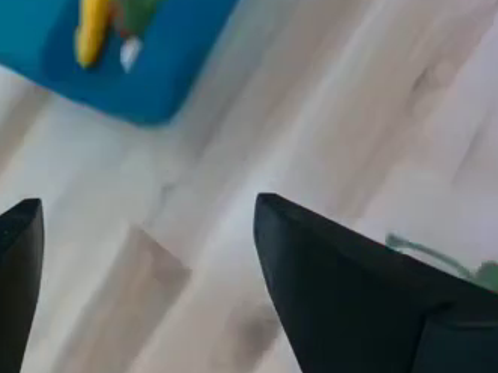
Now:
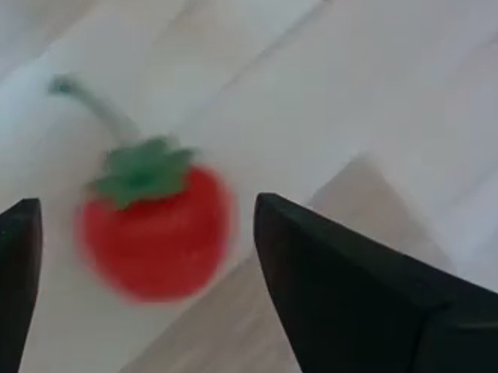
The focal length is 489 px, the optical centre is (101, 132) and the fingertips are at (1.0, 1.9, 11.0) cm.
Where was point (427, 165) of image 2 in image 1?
out of view
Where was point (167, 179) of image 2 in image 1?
out of view
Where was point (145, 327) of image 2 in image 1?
out of view
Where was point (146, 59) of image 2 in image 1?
[448, 204]
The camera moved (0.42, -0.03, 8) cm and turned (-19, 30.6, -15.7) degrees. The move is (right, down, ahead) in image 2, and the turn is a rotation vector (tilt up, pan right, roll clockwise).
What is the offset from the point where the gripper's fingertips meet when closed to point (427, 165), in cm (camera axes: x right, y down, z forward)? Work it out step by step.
Same point in image 1: out of view, so can't triangulate
Depth ~ 15.1 cm
Right of the camera = (x - centre x) * depth / focal length = (427 - 101) * 15.1 / 489 = 10.1 cm
Down from the camera = (y - centre y) * depth / focal length = (165 - 132) * 15.1 / 489 = 1.0 cm
Offset = (right, down, depth) - fingertips = (10.1, 1.0, 15.1) - (1.0, 1.9, 11.0) = (9.1, -0.9, 4.1) cm
Between the fingers? no
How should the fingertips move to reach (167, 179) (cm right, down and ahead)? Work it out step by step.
Same point in image 1: out of view, so can't triangulate
Depth ~ 11.7 cm
Right of the camera = (x - centre x) * depth / focal length = (167 - 101) * 11.7 / 489 = 1.6 cm
Down from the camera = (y - centre y) * depth / focal length = (179 - 132) * 11.7 / 489 = 1.1 cm
Offset = (right, down, depth) - fingertips = (1.6, 1.1, 11.7) - (1.0, 1.9, 11.0) = (0.6, -0.8, 0.7) cm
Between the fingers? maybe
